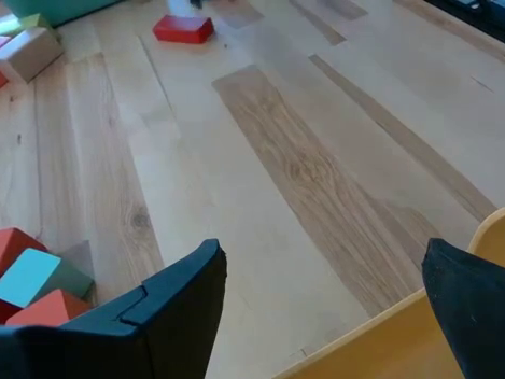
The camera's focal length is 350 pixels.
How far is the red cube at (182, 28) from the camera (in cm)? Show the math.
Real size: about 6.9 cm
Edge pixels: (153, 27), (213, 31)
Size in the image = sqrt((213 - 153)^2 + (31 - 27)^2) = 60 px
Distance = focal length * real size / size in the image = 350 * 6.9 / 60 = 40.2 cm
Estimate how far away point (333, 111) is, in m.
0.281
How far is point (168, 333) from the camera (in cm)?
6.7
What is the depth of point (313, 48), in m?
0.338
